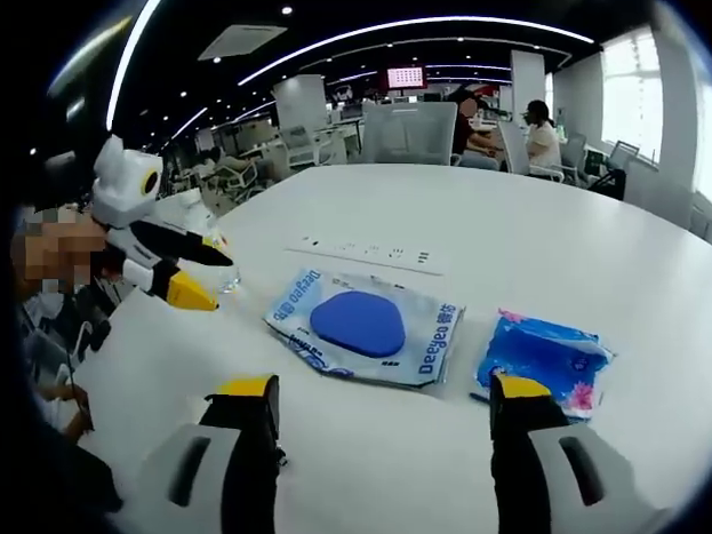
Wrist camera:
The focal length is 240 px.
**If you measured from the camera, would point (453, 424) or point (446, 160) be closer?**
point (453, 424)

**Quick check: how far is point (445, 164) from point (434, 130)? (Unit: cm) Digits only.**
15.1

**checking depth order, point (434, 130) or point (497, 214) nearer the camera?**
point (497, 214)

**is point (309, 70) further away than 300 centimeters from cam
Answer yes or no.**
Yes.

